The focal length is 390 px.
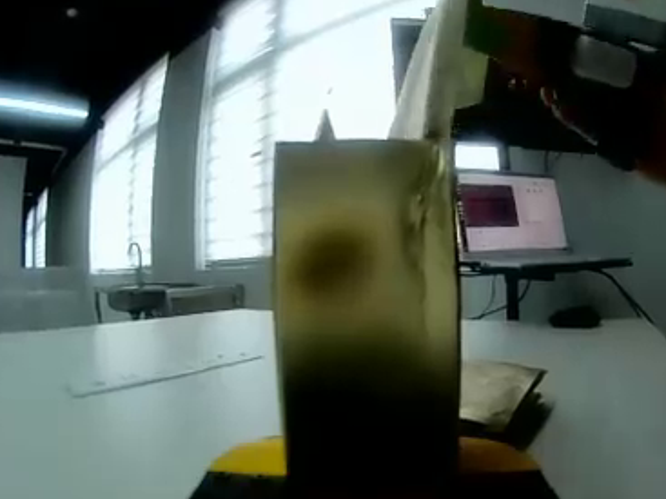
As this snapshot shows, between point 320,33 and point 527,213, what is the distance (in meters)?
1.69

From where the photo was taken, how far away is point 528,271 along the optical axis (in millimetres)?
760

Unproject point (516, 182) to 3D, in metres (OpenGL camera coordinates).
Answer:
(0.544, 0.207, -1.053)

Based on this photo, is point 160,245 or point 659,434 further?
point 160,245

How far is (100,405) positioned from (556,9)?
1.77 metres

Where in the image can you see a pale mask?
(436, 73)

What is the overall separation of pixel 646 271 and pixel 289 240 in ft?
4.24

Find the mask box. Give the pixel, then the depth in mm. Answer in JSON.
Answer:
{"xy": [363, 363], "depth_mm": 69}

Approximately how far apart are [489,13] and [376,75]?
181.8 centimetres

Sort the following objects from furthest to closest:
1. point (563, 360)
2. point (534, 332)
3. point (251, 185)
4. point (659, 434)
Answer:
point (251, 185) > point (534, 332) > point (563, 360) > point (659, 434)

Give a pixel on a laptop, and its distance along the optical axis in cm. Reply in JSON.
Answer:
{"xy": [514, 211], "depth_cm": 102.7}

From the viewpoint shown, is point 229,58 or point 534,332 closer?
point 534,332

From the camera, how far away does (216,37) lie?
9.301 ft

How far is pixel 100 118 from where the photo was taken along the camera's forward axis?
4496 millimetres

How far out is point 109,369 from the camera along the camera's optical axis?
472 millimetres

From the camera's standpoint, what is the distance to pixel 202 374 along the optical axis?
471 millimetres

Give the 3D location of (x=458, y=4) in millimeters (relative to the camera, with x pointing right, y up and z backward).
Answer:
(42, 90, -115)

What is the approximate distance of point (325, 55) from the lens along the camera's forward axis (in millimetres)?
2010

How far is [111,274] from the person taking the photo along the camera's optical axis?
12.746ft

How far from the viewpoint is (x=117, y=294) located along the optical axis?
7.474 feet
